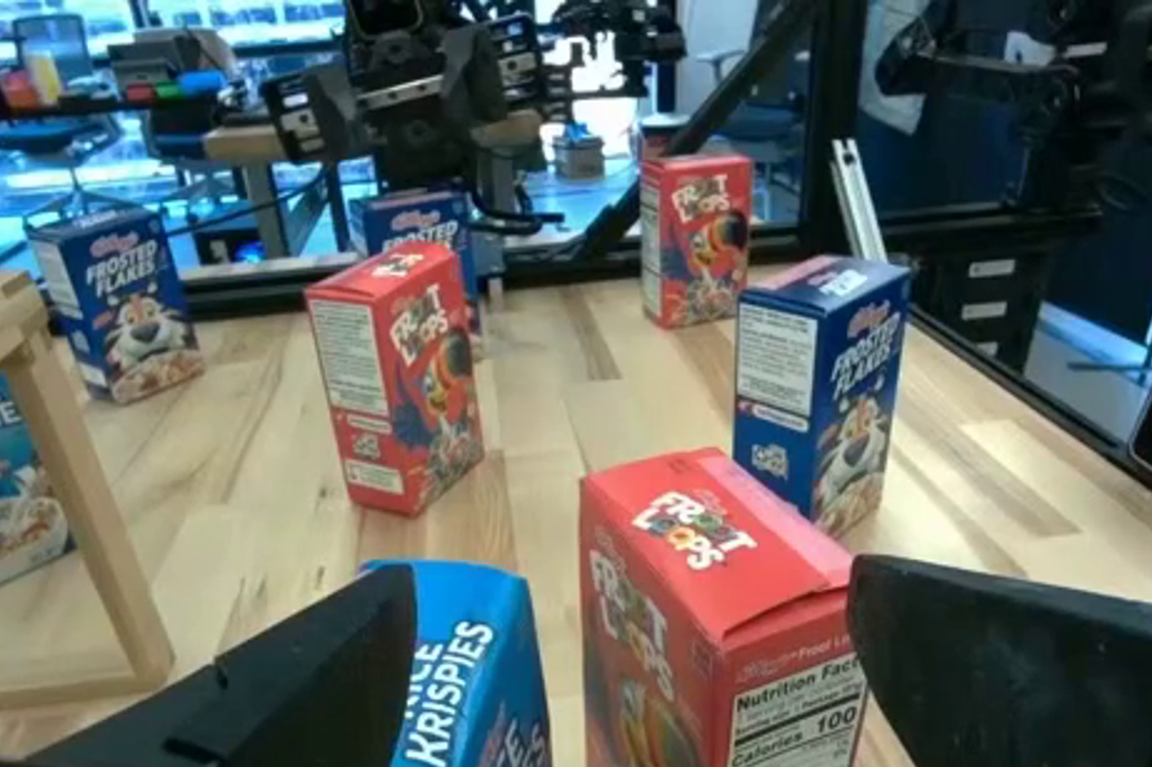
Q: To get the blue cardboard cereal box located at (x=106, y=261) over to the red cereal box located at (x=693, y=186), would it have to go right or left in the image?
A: Right.
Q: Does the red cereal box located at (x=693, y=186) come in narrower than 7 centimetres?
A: No.
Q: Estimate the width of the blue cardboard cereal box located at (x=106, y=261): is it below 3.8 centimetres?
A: No.
